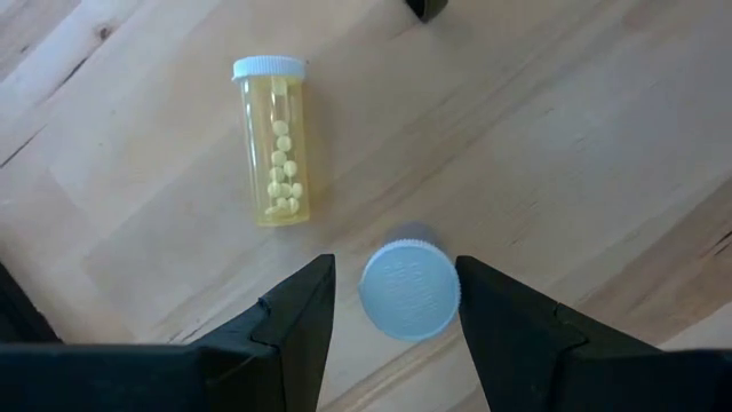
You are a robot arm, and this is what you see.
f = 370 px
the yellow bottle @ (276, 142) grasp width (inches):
1.0
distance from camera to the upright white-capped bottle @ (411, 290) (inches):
3.9
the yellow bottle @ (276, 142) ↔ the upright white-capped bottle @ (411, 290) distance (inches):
3.6
